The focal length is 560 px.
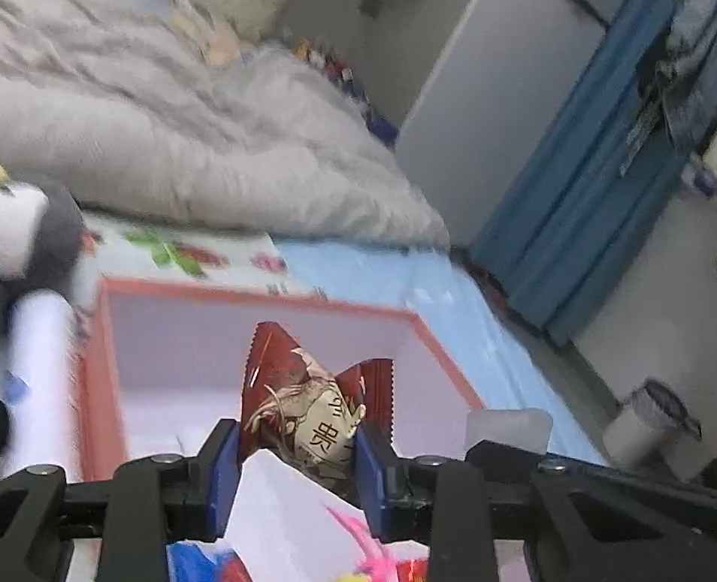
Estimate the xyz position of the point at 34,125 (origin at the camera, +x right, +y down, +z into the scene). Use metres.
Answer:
(-0.366, -0.194, 0.548)

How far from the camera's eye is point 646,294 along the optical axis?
2118 millimetres

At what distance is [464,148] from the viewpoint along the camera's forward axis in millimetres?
2145

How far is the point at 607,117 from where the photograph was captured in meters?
2.111

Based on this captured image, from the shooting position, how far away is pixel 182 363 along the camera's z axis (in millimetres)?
464

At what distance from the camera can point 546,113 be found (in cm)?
222.3

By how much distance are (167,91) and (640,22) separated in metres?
2.022

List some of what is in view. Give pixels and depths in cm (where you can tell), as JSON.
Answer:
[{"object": "white roll", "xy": [38, 373], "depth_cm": 35.8}, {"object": "open pink box", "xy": [271, 302], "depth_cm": 46.7}, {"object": "grey duvet", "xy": [38, 88]}, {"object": "dark red snack packet", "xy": [309, 403], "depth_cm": 15.1}]

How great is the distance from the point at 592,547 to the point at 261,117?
3.147 ft

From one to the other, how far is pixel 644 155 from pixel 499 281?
0.906 meters

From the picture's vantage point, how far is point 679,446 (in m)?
1.922

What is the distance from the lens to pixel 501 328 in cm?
93.4

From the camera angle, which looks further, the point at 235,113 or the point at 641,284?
the point at 641,284

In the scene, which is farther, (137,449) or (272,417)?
(137,449)

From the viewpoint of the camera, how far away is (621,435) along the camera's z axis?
1911mm

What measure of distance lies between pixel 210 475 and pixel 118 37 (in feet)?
3.159

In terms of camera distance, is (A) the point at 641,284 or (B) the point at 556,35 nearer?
(B) the point at 556,35

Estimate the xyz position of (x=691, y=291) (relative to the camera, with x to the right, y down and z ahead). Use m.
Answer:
(1.328, -0.004, 1.954)
